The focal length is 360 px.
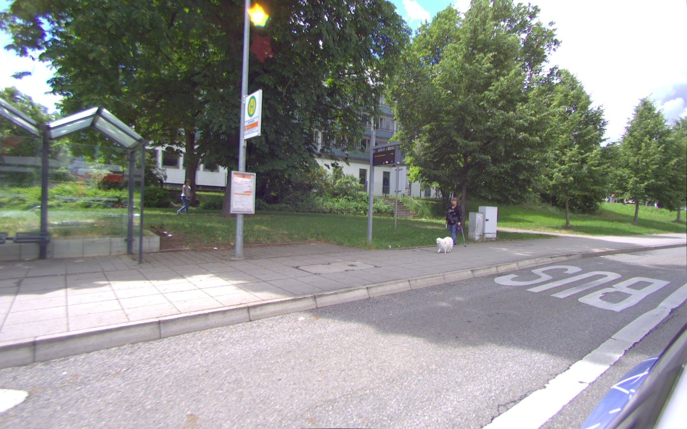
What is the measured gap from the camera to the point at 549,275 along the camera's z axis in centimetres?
780

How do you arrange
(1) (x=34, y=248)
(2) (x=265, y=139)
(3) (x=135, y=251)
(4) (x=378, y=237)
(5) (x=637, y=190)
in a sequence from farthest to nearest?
(5) (x=637, y=190), (2) (x=265, y=139), (4) (x=378, y=237), (3) (x=135, y=251), (1) (x=34, y=248)

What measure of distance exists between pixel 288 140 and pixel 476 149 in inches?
312

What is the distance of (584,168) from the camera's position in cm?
1957

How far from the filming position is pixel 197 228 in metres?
10.4

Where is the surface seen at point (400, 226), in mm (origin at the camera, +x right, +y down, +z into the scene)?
(2554, 635, 14788)

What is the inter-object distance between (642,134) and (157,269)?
103ft

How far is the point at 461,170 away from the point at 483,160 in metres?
2.03

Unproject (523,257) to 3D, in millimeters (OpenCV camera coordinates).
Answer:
(4695, 1166, 9036)

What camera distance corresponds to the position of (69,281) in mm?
5283

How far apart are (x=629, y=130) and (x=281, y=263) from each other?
101ft

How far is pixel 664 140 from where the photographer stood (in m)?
24.3

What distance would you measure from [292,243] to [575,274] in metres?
7.18

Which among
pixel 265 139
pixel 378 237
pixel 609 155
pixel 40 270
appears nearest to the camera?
pixel 40 270

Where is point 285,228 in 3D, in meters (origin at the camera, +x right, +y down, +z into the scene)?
(-1.79, 0.60, 11.92)

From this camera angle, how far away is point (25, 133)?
1559 centimetres

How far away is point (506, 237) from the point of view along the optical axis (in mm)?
14418

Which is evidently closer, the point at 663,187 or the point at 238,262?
the point at 238,262

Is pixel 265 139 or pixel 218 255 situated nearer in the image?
pixel 218 255

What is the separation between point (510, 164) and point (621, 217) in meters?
22.3

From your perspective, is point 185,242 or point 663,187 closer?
point 185,242

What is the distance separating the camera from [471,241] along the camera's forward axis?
12.7 m

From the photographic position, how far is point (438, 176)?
52.0 feet
